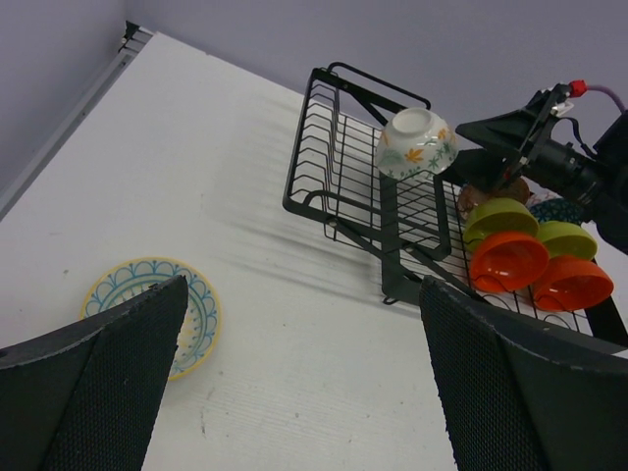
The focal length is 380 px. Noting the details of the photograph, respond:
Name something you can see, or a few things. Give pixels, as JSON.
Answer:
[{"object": "black wire dish rack", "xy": [334, 167]}]

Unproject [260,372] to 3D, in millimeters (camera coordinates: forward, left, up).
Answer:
(415, 65, -145)

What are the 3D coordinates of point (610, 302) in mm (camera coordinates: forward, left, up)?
(613, -471, -104)

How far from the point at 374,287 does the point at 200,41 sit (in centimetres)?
50.6

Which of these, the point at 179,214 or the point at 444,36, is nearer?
the point at 179,214

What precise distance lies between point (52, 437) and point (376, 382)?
16.73 inches

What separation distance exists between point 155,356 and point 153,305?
0.054ft

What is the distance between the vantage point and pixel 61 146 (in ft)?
1.56

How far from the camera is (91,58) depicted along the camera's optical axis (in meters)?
0.56

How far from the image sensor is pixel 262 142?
60.5 cm

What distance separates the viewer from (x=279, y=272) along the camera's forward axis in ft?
1.61

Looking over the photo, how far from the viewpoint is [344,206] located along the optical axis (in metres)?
0.60

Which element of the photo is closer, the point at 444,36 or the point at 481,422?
the point at 481,422

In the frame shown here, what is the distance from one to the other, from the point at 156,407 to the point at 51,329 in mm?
314

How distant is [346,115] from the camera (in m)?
0.72

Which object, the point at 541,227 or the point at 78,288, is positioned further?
the point at 541,227

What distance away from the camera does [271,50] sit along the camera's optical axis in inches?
25.55

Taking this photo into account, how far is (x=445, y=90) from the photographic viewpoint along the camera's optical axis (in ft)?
2.22
